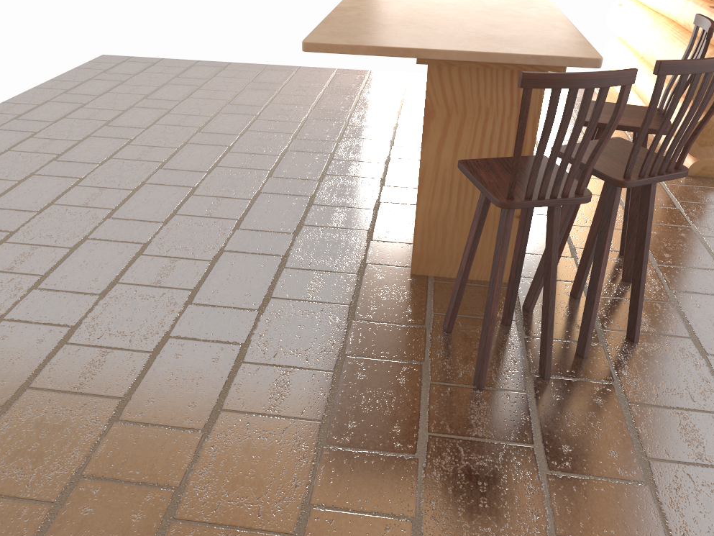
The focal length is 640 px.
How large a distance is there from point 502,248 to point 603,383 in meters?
0.81

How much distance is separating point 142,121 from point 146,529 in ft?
13.9

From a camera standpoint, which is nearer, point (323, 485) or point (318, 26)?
point (323, 485)

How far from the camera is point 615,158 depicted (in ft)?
8.76

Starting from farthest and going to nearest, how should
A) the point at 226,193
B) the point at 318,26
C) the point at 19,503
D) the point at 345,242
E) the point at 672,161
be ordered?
the point at 226,193 > the point at 345,242 > the point at 318,26 > the point at 672,161 > the point at 19,503

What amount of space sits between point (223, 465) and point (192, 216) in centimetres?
207

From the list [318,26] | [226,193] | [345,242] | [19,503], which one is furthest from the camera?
[226,193]

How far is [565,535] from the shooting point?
2.09 meters

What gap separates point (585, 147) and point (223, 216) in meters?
2.44

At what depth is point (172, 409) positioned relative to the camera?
2534mm

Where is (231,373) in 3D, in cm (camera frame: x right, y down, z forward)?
(-54, 45, 273)

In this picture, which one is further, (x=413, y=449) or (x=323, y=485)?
(x=413, y=449)

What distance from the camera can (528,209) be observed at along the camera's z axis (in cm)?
266

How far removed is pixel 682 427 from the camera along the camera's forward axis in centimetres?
253

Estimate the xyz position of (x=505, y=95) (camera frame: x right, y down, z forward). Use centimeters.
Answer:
(68, -79, 293)

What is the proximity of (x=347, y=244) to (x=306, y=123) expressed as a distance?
2.22 metres

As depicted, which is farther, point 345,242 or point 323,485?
point 345,242

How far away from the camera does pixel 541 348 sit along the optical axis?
8.96 feet

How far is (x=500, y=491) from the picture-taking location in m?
2.23

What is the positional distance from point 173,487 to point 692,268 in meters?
2.99

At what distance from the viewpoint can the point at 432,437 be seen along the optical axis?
244 cm

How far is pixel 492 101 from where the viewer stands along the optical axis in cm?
295

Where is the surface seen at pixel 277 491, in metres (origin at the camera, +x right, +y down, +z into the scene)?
(-0.27, 0.77, 2.21)
